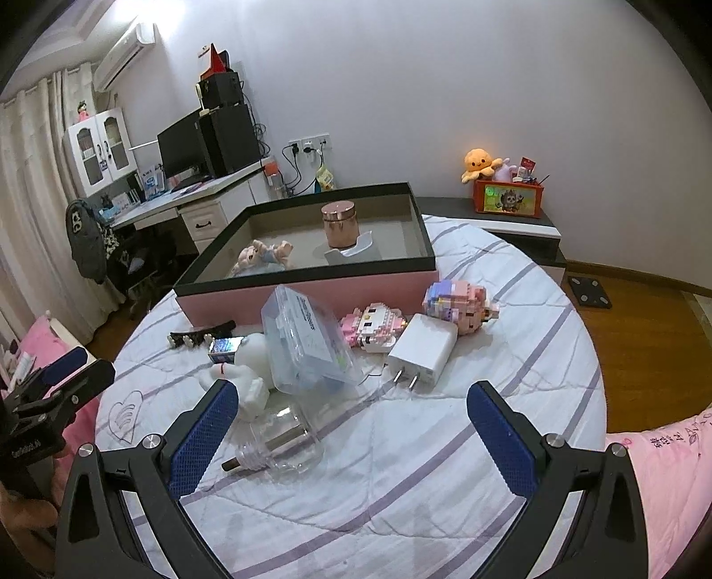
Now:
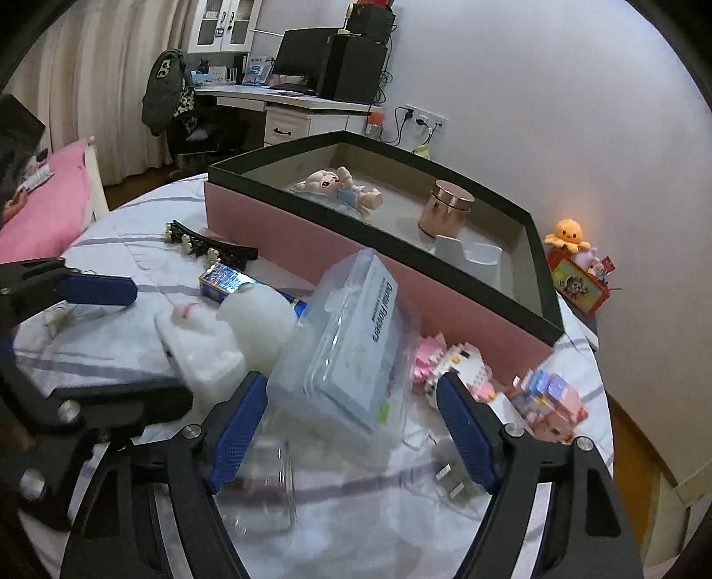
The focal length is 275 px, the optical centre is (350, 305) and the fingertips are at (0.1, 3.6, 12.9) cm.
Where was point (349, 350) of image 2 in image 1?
[304, 337]
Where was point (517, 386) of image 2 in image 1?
[424, 304]
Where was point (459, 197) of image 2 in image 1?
[341, 210]
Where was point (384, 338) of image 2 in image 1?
[317, 326]
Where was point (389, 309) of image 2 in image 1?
[310, 311]
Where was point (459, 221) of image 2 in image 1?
[353, 224]
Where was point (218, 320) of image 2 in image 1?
[239, 366]
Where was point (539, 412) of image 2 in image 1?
[450, 309]
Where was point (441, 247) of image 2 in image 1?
[329, 258]
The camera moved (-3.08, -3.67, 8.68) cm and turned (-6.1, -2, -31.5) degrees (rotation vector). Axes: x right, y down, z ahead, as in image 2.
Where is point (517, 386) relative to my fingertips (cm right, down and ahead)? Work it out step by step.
In image 1: (424, 304)
Lens distortion: too large to triangulate
Depth ≈ 13.5 cm
Right of the camera ≈ 9.8 cm
Down from the camera ≈ 4.8 cm
Offset = (right, down, depth) - fingertips = (9.8, 4.8, 13.5) - (0.1, 3.6, 12.9) = (9.7, 1.2, 0.6) cm
Between the fingers? no
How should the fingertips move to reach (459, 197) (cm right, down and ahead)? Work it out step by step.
In image 1: (341, 210)
Lens distortion: too large to triangulate
Depth ≈ 24.1 cm
Right of the camera ≈ 10.7 cm
Down from the camera ≈ -10.7 cm
Offset = (right, down, depth) - fingertips = (10.7, -10.7, 24.1) - (0.1, 3.6, 12.9) = (10.6, -14.3, 11.2) cm
Between the fingers? no
